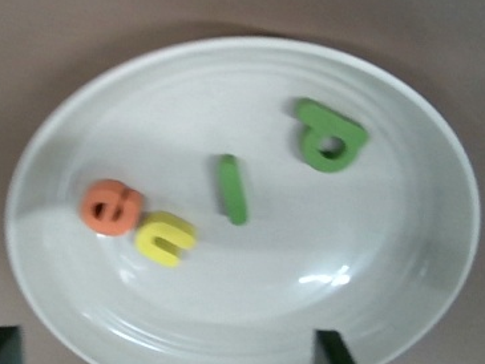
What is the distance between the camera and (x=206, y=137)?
0.704ft

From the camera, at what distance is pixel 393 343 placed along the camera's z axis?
26.1cm

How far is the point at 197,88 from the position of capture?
0.200 meters

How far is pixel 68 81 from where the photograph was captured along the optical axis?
7.93 inches

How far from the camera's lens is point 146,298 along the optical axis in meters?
0.262

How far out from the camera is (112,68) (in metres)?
0.200

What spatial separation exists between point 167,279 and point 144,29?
125 millimetres

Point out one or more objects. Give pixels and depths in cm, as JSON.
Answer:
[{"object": "beige plate", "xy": [390, 288], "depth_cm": 25.7}]

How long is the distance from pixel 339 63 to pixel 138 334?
17.4 cm

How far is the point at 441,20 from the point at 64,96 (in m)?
0.151

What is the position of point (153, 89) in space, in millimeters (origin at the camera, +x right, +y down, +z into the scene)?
(-35, -36, 196)

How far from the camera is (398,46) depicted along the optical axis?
0.202m

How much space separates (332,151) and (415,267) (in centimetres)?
7.3

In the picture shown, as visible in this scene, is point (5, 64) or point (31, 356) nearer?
point (5, 64)

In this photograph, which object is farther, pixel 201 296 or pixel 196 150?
pixel 201 296

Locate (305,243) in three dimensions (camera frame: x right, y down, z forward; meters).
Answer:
(0.030, 0.029, 0.250)

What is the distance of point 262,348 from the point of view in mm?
282

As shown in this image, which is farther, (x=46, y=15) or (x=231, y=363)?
(x=231, y=363)
